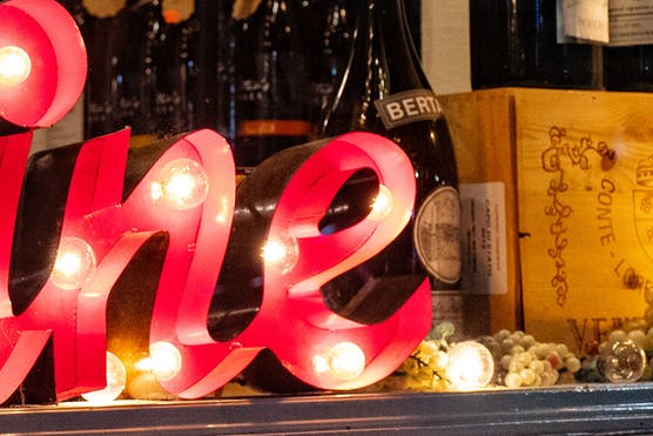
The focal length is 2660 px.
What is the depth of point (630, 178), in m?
1.701
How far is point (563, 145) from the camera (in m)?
1.676
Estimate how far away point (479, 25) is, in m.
1.748
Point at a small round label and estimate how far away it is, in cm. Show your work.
Location: (439, 234)
Edges: (438, 188), (441, 281)
Apparent size = sqrt((441 - 438)^2 + (281 - 188)^2) = 93 px
Actual size ≈ 5.8 cm
Depth = focal length * actual size / apparent size = 2660 * 5.8 / 93 = 165.9 cm
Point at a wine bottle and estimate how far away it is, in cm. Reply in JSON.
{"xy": [398, 118], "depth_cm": 171.0}
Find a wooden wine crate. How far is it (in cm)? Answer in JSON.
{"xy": [611, 205], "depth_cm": 168.9}
